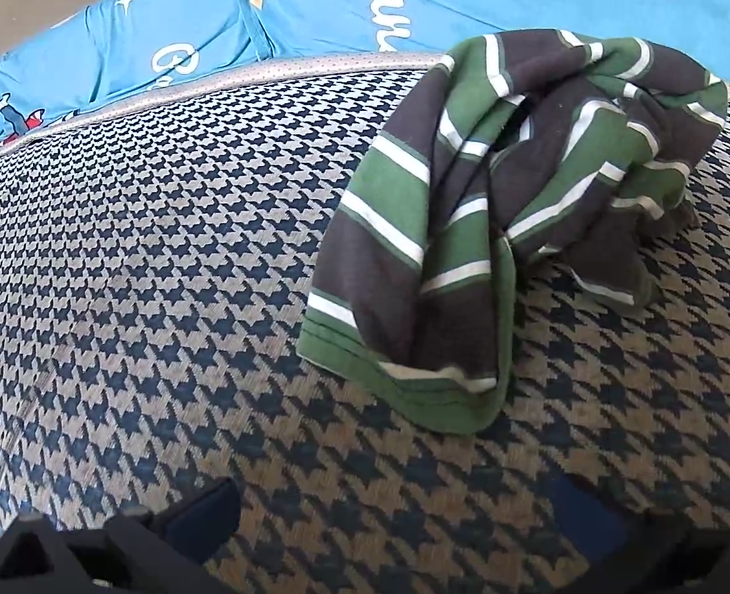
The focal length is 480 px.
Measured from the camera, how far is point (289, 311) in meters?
0.254

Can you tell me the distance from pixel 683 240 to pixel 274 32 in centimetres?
48.3

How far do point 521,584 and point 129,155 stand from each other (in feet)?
1.664

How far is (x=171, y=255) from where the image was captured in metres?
0.321

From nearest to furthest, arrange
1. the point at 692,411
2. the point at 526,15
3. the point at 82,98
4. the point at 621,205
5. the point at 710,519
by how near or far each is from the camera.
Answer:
1. the point at 710,519
2. the point at 692,411
3. the point at 621,205
4. the point at 526,15
5. the point at 82,98

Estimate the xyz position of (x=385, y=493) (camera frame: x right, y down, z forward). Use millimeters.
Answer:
(7, 74, 172)

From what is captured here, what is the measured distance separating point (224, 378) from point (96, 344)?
0.346 feet

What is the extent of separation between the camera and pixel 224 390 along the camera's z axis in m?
0.222

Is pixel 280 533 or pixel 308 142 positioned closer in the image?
pixel 280 533

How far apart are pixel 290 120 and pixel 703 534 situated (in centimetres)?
42.9

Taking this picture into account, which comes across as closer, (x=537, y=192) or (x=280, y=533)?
(x=280, y=533)

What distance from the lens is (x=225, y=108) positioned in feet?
1.563

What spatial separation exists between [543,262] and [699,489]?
0.142 meters

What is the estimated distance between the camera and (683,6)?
1.195 feet

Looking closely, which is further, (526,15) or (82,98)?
(82,98)

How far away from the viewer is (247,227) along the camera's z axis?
12.73 inches

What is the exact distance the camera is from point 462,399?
7.03 inches

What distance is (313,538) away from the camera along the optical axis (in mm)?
164

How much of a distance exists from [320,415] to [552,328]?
4.53 inches

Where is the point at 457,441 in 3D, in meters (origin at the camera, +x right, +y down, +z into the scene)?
(0.037, 0.057, 0.182)

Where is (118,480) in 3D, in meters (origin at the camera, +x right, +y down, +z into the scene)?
(-0.118, 0.082, 0.195)

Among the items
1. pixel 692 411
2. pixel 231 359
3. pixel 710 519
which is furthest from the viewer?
pixel 231 359

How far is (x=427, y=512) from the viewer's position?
16.3 cm
